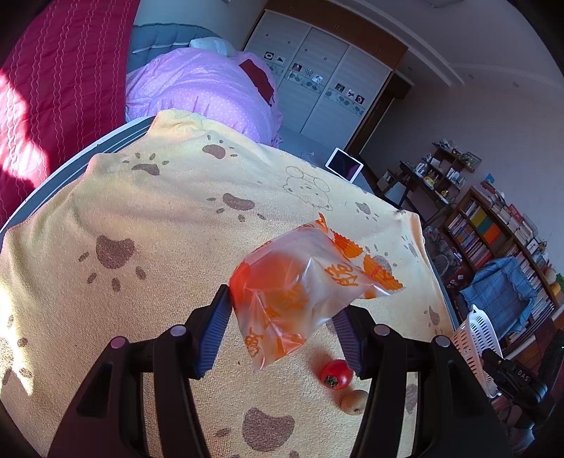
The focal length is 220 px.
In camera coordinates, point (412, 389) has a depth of 180 mm.
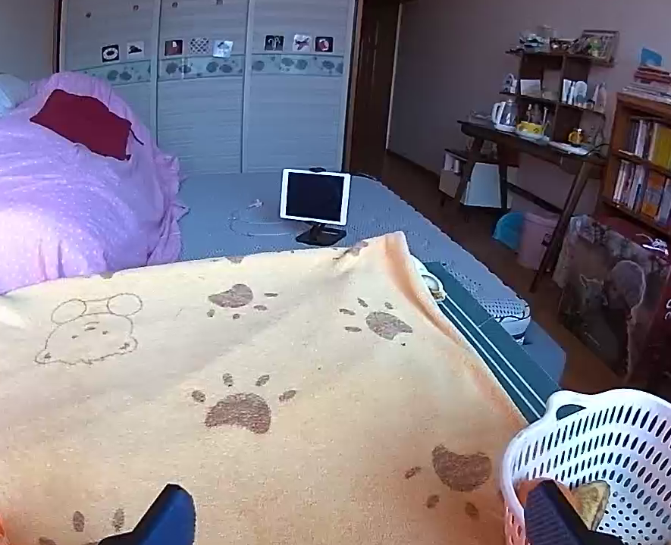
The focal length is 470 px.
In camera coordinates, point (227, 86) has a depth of 3444 mm.
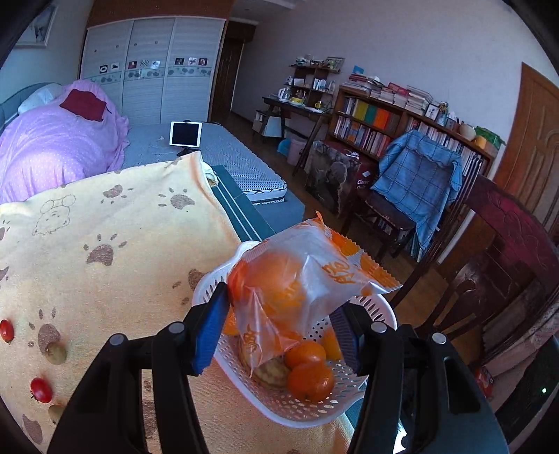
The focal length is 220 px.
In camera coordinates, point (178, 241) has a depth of 283 mm.
